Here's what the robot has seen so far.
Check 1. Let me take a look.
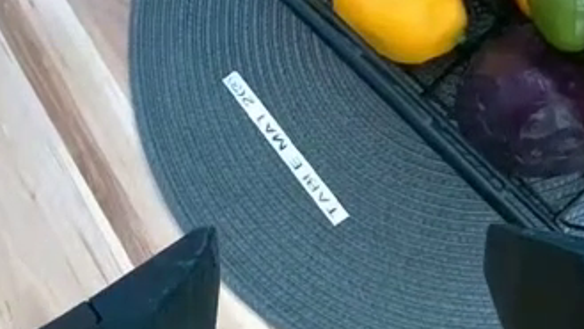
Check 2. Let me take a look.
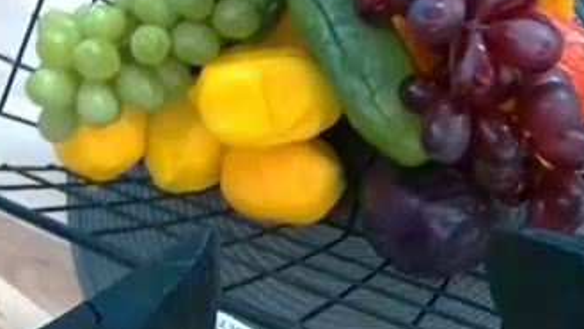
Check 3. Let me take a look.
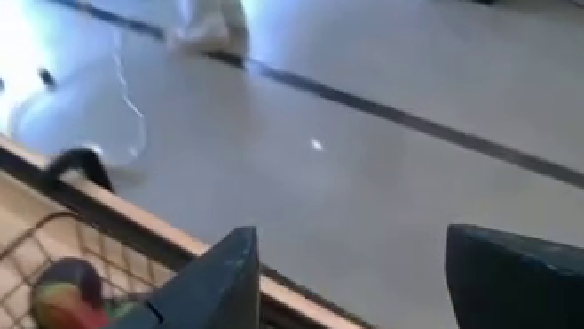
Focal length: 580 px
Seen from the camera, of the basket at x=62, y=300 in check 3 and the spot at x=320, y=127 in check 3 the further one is the spot at x=320, y=127 in check 3.
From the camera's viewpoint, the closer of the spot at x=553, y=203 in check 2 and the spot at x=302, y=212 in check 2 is the spot at x=553, y=203 in check 2.
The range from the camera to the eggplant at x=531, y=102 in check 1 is 221 millimeters.
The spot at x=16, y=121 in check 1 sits 330 millimeters from the camera.
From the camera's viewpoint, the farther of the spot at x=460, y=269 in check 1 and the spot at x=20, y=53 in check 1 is the spot at x=20, y=53 in check 1.
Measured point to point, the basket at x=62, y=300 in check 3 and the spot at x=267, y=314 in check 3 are 193 millimeters apart.
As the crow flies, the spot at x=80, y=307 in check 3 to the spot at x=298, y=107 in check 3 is 1736 millimeters.
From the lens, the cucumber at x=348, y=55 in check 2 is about 230 millimeters away.
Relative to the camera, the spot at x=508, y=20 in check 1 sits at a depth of 281 millimeters.
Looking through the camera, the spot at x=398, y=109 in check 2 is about 220 millimeters away.
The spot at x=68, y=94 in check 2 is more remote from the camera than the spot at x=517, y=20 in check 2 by 70 millimeters.
